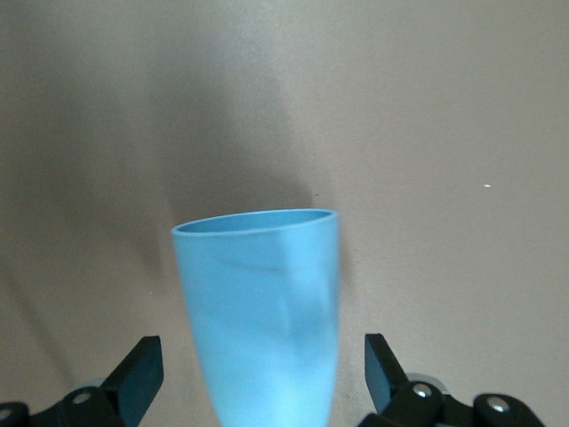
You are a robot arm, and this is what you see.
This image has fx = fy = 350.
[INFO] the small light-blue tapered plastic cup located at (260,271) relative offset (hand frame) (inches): 0.0 left; 1.4 up; 0.3 back
